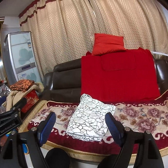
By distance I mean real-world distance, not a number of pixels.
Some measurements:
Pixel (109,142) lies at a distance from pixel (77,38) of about 124.5 cm.
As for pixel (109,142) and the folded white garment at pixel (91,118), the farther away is the folded white garment at pixel (91,118).
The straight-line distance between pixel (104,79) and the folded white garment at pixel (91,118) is 48.9 cm.
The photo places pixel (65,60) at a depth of 121.4 cm.
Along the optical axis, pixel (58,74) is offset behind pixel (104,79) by 26.4 cm.
